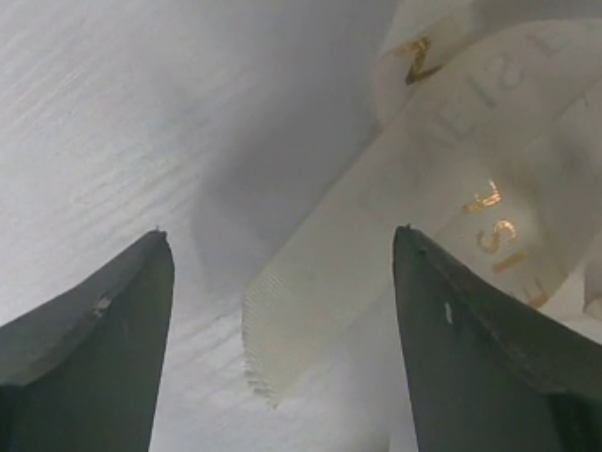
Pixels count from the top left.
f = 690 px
Can you tell how far point x=475, y=75 is from the camera?
roughly 15.6 centimetres
Which one is deeper in the image, point x=260, y=69 or point x=16, y=405?
point x=260, y=69
Between point x=285, y=223 and point x=564, y=346, which is at greater depth?
point x=285, y=223
Depth to point x=594, y=323, please.
roughly 16.5 centimetres
Where along the depth axis is point x=315, y=221, counting from the camera?
roughly 16.7 centimetres
